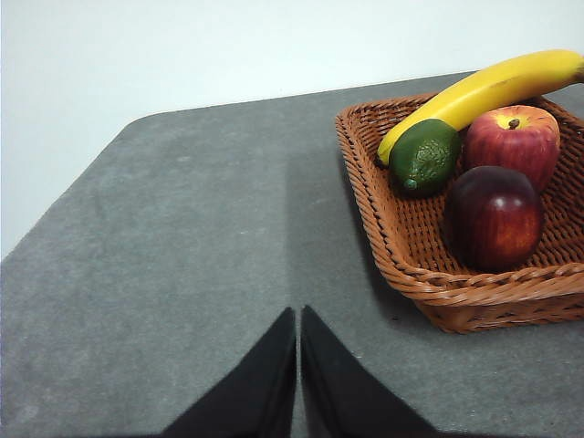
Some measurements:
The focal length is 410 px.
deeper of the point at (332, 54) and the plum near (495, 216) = the point at (332, 54)
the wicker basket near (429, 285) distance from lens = 20.7 centimeters
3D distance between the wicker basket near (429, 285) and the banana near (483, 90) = 25.7 centimeters
